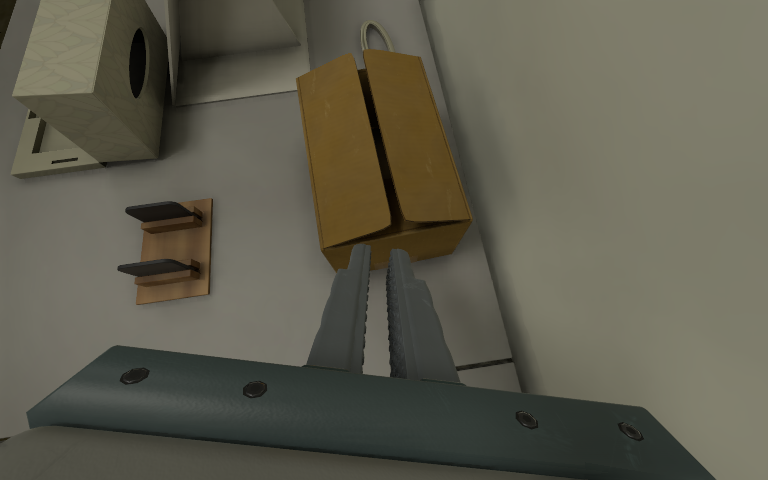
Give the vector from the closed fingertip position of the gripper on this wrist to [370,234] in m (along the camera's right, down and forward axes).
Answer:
(-0.008, -0.020, 0.063)

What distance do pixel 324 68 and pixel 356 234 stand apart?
0.178 metres

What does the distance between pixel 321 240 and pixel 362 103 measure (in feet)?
0.428

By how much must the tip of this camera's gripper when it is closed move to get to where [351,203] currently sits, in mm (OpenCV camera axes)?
(-24, -46, 57)

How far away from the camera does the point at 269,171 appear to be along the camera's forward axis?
407 mm

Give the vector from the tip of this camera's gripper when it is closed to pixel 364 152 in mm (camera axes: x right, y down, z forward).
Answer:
(-13, -91, 67)

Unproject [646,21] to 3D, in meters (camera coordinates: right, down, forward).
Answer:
(0.124, -0.103, 0.151)

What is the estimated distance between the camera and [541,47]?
0.235m

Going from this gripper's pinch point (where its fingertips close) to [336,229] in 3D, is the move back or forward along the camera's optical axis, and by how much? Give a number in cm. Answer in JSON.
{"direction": "forward", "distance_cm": 5.5}

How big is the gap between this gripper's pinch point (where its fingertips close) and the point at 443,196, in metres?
0.096

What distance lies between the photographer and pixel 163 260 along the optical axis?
0.315 m

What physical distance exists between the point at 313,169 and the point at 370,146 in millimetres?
56

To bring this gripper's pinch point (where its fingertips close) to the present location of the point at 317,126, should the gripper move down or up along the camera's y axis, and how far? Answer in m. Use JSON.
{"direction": "up", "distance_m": 0.122}

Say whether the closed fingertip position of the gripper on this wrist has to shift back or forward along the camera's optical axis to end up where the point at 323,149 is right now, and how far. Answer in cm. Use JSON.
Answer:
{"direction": "forward", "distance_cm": 8.1}

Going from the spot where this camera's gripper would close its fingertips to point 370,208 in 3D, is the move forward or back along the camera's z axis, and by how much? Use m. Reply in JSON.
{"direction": "forward", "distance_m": 0.050}

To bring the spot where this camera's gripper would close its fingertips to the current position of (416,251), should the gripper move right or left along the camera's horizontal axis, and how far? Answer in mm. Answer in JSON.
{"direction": "right", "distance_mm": 37}

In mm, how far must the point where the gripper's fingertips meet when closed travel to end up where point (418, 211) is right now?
67

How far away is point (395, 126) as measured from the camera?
28.2 cm

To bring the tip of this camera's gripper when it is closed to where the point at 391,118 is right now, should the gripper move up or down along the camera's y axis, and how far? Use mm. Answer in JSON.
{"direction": "up", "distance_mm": 124}

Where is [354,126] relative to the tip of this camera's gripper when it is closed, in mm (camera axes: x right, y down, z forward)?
(-23, -117, 77)
